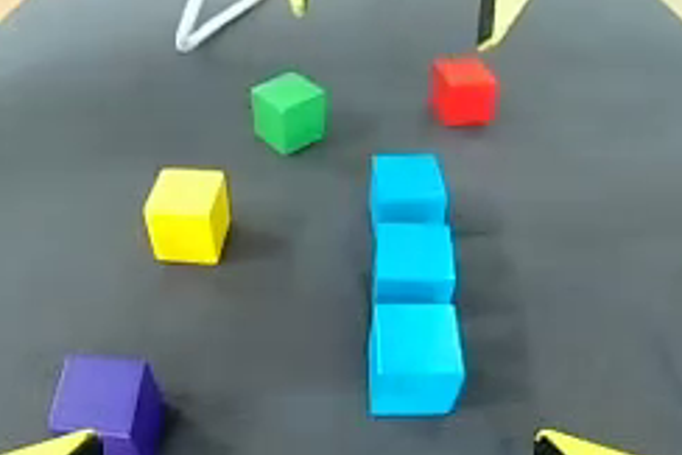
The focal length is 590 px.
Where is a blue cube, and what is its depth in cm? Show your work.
Pixel: (412, 266)
Opposite edges: (375, 263), (454, 263)
Apparent size = 454 - 375 = 79 px
Actual size: about 3.1 cm
Distance from the camera = focal length * actual size / apparent size = 590 * 3.1 / 79 = 23.2 cm
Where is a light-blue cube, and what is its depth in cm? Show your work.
Pixel: (417, 353)
Opposite edges: (416, 305), (416, 414)
Apparent size = 414 - 305 = 109 px
Actual size: about 4.0 cm
Distance from the camera = focal length * actual size / apparent size = 590 * 4.0 / 109 = 21.7 cm
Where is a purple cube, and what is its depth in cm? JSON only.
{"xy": [107, 394], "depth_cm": 17.9}
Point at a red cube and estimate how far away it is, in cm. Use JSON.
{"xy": [462, 79], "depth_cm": 33.1}
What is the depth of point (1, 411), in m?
0.203
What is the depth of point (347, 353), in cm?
23.2
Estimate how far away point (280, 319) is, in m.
0.243
